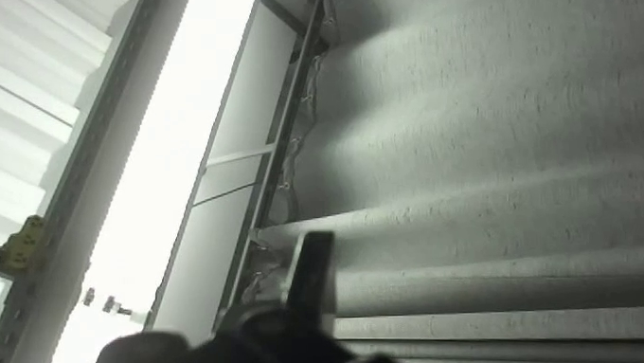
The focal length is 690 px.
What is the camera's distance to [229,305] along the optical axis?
1.769m

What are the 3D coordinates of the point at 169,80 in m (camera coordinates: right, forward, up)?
(-0.398, 1.867, 0.267)

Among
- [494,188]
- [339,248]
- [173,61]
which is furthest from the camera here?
[173,61]

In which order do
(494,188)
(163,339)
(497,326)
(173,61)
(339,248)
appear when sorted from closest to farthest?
(163,339)
(497,326)
(494,188)
(339,248)
(173,61)

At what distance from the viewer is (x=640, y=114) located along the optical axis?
1136mm

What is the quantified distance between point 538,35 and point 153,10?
1.145m

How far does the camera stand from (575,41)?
4.223 feet

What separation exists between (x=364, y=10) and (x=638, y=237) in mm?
1034

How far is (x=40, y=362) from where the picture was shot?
1.399 meters

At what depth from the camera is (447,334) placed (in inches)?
45.26

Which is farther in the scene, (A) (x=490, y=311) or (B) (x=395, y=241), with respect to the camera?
(B) (x=395, y=241)

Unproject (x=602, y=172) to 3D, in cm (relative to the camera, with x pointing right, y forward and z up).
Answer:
(47.0, 112.8, 1.4)

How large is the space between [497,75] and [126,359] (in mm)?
1372

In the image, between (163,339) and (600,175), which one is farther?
(600,175)

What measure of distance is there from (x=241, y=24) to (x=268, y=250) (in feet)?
2.524

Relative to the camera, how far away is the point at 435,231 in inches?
52.56

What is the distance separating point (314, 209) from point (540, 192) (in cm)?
64.8

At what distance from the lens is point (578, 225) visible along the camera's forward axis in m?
1.126

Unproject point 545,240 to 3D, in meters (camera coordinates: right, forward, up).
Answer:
(0.381, 1.161, -0.101)

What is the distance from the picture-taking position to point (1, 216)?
5.989 feet

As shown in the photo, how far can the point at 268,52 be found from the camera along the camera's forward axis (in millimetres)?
2246

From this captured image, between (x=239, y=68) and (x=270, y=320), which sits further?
(x=239, y=68)

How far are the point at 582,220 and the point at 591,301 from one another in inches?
5.89
